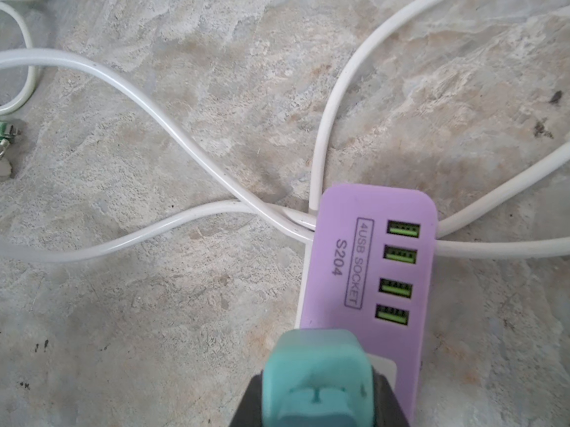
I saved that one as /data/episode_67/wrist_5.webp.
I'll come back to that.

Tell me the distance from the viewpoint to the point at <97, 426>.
The depth is 21.5 centimeters.
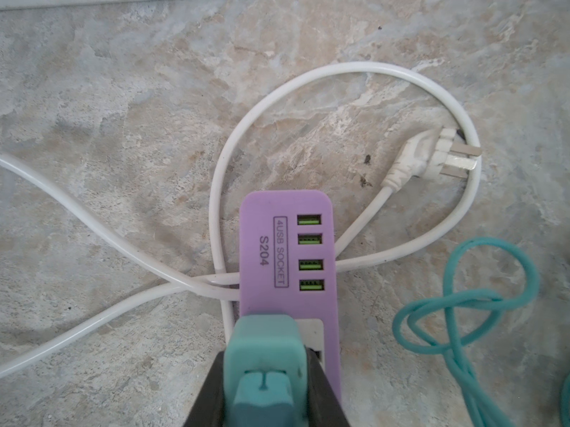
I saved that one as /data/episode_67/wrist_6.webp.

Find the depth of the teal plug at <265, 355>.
Close to 7.3 centimeters.
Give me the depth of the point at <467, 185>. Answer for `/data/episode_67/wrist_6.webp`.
18.8 centimeters or so.
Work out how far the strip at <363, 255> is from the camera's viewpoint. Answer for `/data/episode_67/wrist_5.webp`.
The strip at <363, 255> sits about 13.0 centimeters away.
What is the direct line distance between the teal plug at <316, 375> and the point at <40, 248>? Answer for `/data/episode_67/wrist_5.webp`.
Around 26.4 centimeters.
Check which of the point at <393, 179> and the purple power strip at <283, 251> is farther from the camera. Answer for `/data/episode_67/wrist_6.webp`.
The farther one is the point at <393, 179>.
